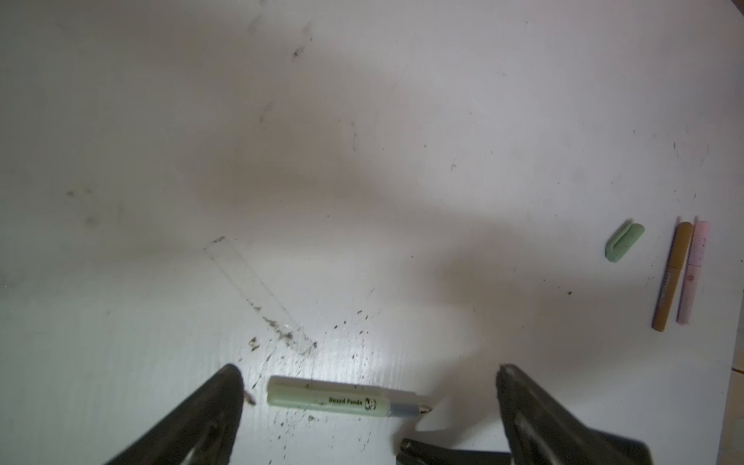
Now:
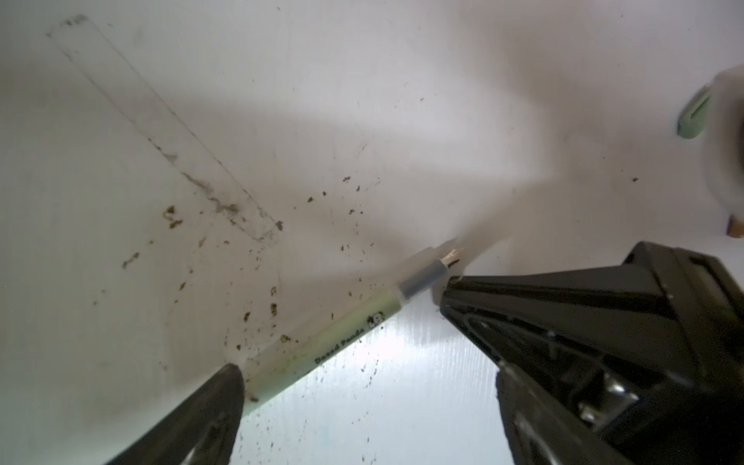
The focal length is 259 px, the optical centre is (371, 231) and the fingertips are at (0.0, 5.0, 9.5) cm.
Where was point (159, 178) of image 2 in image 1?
[249, 321]
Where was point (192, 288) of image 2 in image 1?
[259, 386]
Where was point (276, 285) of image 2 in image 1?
[309, 383]
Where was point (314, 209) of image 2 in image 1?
[337, 332]
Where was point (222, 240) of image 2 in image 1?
[280, 356]
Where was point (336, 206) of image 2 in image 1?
[351, 329]
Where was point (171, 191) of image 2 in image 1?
[255, 328]
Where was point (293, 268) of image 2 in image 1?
[320, 372]
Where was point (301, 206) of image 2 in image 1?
[330, 331]
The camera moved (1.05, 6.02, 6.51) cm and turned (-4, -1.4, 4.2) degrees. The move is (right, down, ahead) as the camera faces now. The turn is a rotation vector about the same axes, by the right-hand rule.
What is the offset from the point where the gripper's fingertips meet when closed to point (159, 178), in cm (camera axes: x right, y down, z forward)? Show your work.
Match in image 1: (249, 321)
Lens distortion: small, but non-square pixels can throw off triangulation
Depth by eye ≈ 9.0 cm
Right of the camera = (x - centre x) × depth / focal length = (159 - 371) × 9.0 / 259 = -7.4 cm
Down from the camera = (y - centre y) × depth / focal length = (178 - 231) × 9.0 / 259 = -1.8 cm
From the fingertips = (right, down, depth) - fingertips = (-7.4, -1.8, 9.0) - (0.0, 5.0, 9.5) = (-7.4, -6.8, -0.5) cm
If I closed now, would that point be between the fingertips? no
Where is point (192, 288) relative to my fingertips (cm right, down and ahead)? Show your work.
Match in image 1: (259, 386)
Lens distortion: small
With the camera's turn undone = (259, 386) rotated by (4, 1.4, -4.2) degrees = (281, 368)
Shift in x = 281 - 192 = 89 px
Pixels from centre = 281 - 371 = -90 px
Depth = (focal length × move right - pixels from centre × move ahead) / shift = (259 × 1.05 - (-90) × 6.51) / 89 = (271.95 - (-585.9)) / 89 = 857.85 / 89 = 9.6 cm
Right of the camera = (x - centre x) × depth / focal length = (192 - 371) × 9.6 / 259 = -6.6 cm
Down from the camera = (y - centre y) × depth / focal length = (288 - 231) × 9.6 / 259 = 2.1 cm
From the fingertips = (right, down, depth) - fingertips = (-6.6, 2.1, 9.6) - (0.0, 5.0, 9.5) = (-6.6, -2.9, 0.1) cm
If I closed now, would that point be between the fingertips? no
